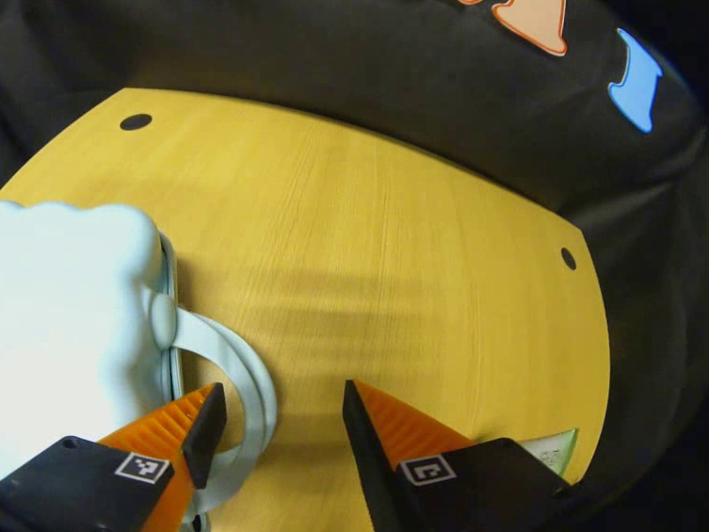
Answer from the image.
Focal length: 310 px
Of pixel (384,220) and pixel (197,261), the lower depth value goes to pixel (197,261).
Of pixel (523,162) and pixel (151,171), the lower depth value goes to pixel (151,171).
Of pixel (63,120) and pixel (391,331), the lower depth value goes to pixel (391,331).
